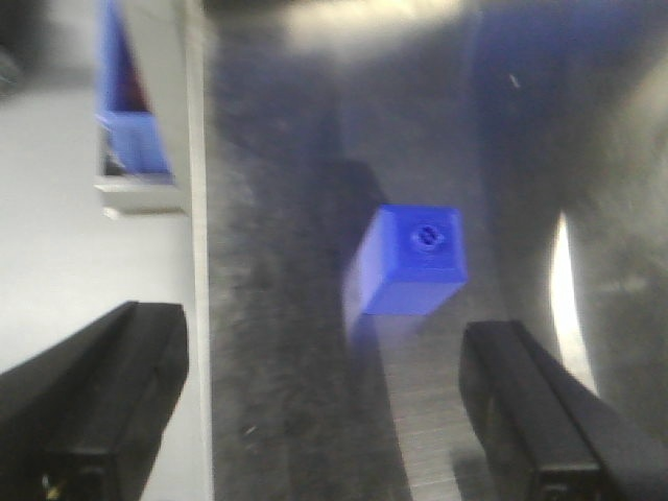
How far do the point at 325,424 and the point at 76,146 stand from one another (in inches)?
41.58

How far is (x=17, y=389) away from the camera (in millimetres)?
78

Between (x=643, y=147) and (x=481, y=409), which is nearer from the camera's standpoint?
(x=481, y=409)

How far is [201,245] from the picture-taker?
315 millimetres

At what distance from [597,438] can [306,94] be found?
0.326m

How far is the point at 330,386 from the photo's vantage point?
290mm

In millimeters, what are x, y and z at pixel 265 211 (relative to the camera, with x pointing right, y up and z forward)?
(-36, 11, 330)

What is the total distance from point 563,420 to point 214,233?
0.261 metres

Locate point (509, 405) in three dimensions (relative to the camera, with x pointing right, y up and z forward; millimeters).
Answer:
(32, -30, 88)

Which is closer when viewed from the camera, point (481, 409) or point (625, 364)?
point (481, 409)

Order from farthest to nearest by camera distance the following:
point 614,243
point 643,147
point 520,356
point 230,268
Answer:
point 643,147, point 614,243, point 230,268, point 520,356

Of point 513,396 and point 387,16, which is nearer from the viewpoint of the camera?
point 513,396

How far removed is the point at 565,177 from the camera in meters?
0.367

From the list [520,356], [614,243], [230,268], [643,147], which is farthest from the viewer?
[643,147]

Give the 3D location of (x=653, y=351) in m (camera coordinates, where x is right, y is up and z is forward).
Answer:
(0.207, -0.077, 0.321)

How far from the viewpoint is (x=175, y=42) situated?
41.0 centimetres

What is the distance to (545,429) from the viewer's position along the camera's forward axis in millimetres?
81

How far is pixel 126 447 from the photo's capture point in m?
0.081

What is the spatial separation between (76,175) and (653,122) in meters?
1.059

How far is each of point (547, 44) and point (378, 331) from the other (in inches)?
11.19

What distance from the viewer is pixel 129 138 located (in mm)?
689

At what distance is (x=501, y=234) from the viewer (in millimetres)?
342

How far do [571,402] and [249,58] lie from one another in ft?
1.131
